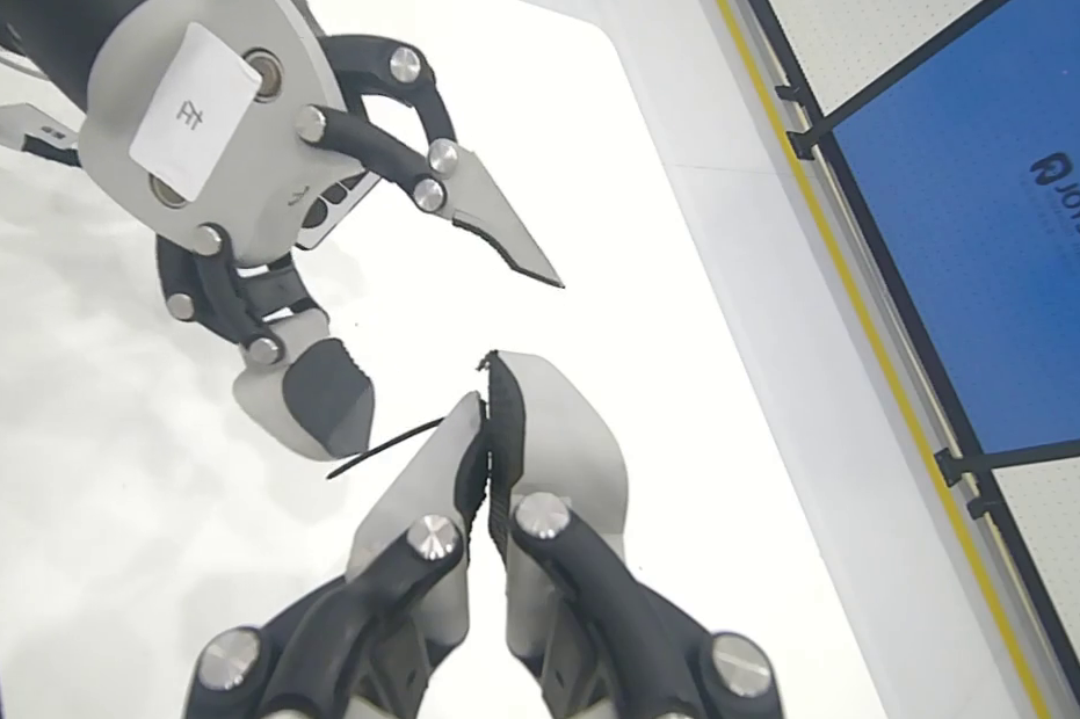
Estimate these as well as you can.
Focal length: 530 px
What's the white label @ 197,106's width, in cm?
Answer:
2 centimetres
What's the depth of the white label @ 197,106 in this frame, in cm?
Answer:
13 centimetres
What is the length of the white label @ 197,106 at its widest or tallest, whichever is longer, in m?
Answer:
0.04 metres
